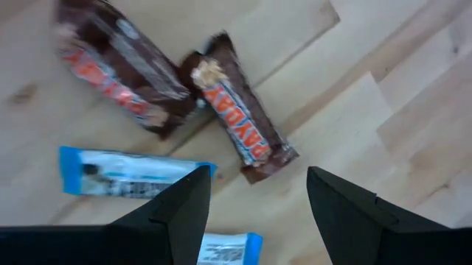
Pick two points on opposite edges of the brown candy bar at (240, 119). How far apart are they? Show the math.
True size ~ 9.0 cm
Edge pixels: (202, 54), (272, 173)
Size in the image = sqrt((272 - 202)**2 + (173 - 54)**2) = 138 px
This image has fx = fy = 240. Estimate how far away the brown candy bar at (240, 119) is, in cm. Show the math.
Depth = focal length * true size / size in the image = 240 * 9.0 / 138 = 15.7 cm
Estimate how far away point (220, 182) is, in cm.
17.5
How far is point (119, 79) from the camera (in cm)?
13.4
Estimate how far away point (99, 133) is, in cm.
15.4
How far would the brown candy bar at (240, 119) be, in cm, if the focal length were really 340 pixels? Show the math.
Depth = focal length * true size / size in the image = 340 * 9.0 / 138 = 22.2 cm
